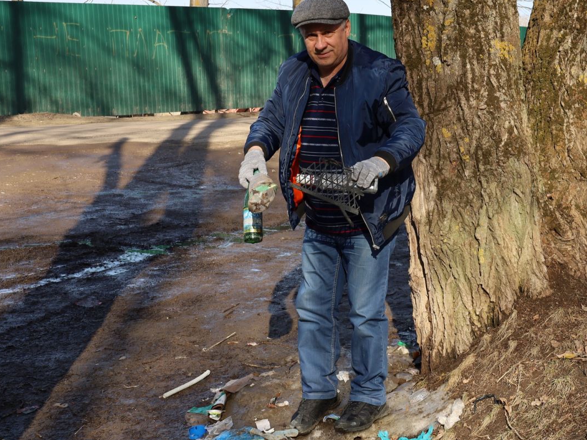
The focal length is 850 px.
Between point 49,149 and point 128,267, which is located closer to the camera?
point 128,267

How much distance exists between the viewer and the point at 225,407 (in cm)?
428

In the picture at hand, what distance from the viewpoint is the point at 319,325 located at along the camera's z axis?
3776 mm

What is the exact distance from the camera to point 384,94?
344 centimetres

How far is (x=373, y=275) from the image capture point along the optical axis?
3.62 m

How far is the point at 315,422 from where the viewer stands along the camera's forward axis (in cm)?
384

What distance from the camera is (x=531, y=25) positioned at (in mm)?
4712

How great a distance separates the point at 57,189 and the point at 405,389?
7171 millimetres

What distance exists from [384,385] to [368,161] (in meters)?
1.21

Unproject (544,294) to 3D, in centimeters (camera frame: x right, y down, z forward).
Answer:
(119, 35, 391)

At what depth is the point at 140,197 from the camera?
10.1 m

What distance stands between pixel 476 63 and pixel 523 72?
1.03 m

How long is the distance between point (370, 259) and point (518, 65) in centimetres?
117

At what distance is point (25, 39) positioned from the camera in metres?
18.3

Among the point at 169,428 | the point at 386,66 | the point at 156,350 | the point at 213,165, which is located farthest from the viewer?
the point at 213,165

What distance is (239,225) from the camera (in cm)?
882

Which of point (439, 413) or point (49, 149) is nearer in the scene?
point (439, 413)

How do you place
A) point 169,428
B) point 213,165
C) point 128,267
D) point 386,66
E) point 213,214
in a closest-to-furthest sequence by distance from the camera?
point 386,66
point 169,428
point 128,267
point 213,214
point 213,165

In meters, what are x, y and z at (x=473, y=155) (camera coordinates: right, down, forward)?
(0.81, -0.29, 3.76)

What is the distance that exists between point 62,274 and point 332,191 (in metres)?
4.04

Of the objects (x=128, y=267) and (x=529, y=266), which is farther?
(x=128, y=267)

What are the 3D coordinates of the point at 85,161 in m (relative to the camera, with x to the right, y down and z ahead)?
(-2.81, -0.80, 11.87)

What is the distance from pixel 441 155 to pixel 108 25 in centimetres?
1654
